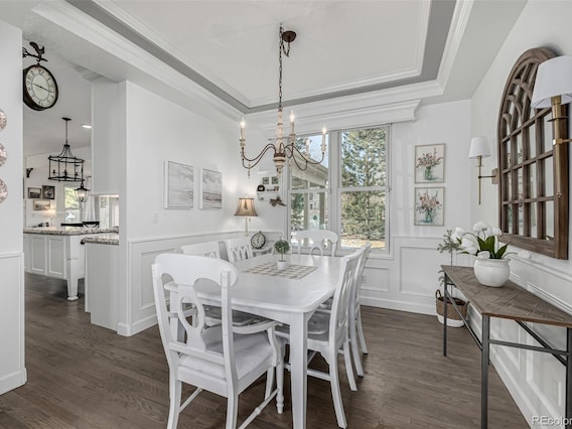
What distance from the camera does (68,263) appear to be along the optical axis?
13.3 feet

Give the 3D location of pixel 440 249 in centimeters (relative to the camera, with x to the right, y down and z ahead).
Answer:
(164, 37, 310)

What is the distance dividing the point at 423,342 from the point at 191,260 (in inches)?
99.5

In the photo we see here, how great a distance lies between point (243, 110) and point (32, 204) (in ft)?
23.5

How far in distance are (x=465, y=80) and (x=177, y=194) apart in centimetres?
346

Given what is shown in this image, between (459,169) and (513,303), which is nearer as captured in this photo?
(513,303)

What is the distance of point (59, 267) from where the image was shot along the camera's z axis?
4153mm

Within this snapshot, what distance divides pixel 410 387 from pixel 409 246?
1.99 m

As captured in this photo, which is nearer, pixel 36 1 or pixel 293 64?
pixel 36 1

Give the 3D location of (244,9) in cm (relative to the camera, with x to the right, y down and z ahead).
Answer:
(-33, -161, 222)

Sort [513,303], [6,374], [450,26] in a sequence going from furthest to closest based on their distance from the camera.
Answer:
[450,26] → [6,374] → [513,303]

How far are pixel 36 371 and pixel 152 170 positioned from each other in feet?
6.83

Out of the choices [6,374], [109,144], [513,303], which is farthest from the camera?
[109,144]

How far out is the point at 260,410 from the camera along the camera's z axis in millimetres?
1603

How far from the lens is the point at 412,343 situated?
277 cm

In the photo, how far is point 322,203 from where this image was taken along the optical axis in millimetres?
4323

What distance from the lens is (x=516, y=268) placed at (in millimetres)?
2052

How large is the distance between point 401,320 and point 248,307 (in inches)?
97.8

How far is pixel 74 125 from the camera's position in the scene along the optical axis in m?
5.41

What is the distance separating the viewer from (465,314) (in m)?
3.16

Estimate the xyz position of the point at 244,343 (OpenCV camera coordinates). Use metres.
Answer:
(-0.24, 0.74, 1.62)

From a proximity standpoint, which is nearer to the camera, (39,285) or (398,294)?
(398,294)

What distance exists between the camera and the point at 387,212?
12.9ft
